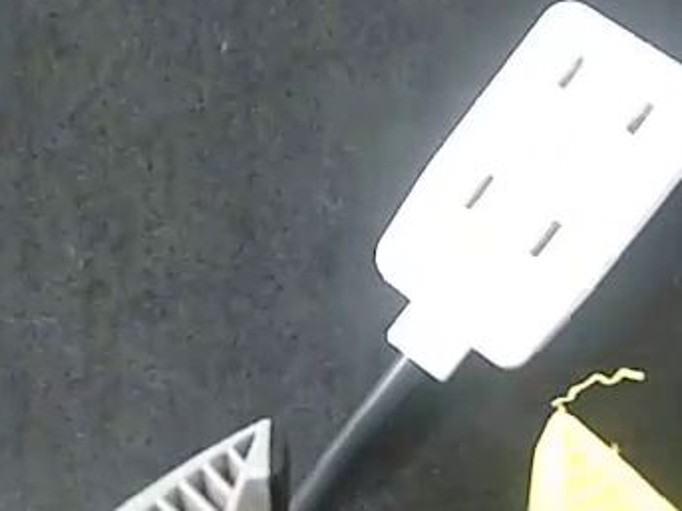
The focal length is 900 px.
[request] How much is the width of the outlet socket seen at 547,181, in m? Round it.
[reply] 0.03
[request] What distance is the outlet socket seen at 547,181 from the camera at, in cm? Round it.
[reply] 13
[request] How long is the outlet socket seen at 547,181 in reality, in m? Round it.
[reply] 0.06
